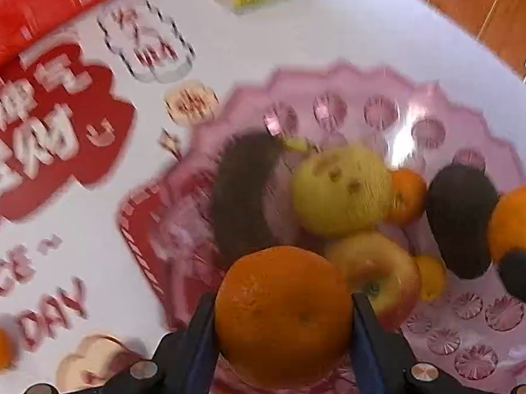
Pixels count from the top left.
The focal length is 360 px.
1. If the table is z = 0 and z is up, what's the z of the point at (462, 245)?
It's 5.4 cm up.
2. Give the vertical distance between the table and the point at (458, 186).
Its height is 6.8 cm.
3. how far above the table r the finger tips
I'd estimate 11.8 cm.
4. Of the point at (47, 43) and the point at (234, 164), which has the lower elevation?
It's the point at (47, 43).
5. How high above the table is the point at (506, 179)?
Its height is 5.8 cm.
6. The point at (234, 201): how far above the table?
It's 6.4 cm up.
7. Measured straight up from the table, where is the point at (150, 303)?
Its height is 0.0 cm.
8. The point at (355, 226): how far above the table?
It's 5.7 cm up.
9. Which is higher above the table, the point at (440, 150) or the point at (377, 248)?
The point at (377, 248) is higher.
